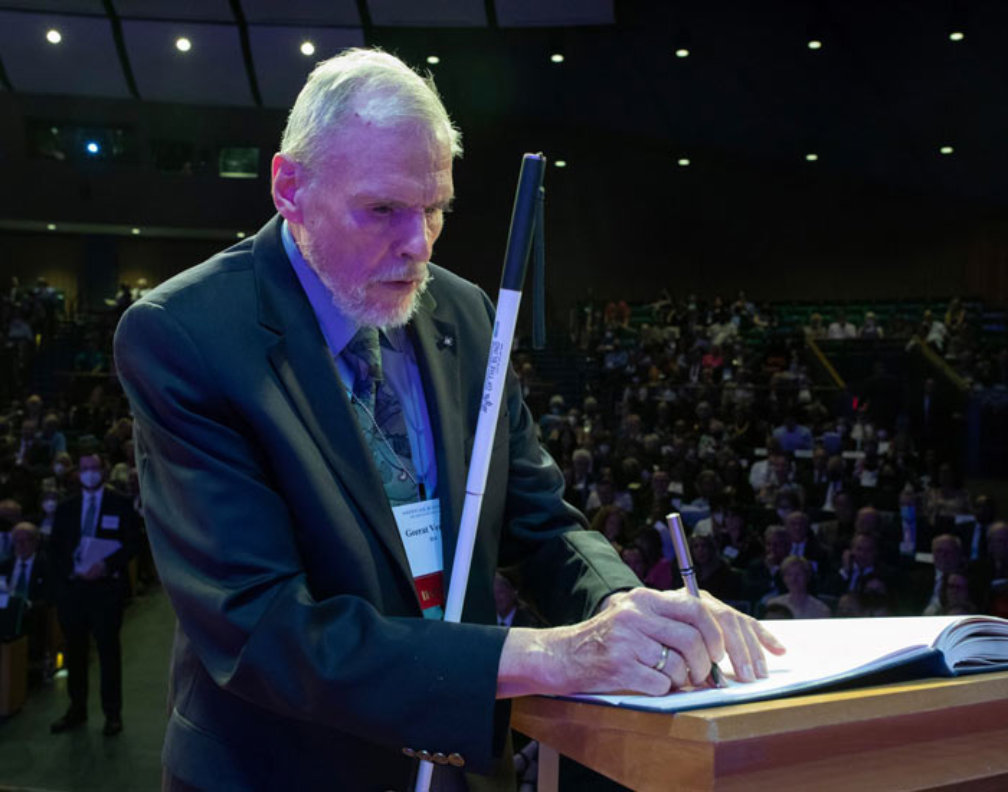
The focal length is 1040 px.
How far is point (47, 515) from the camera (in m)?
8.203
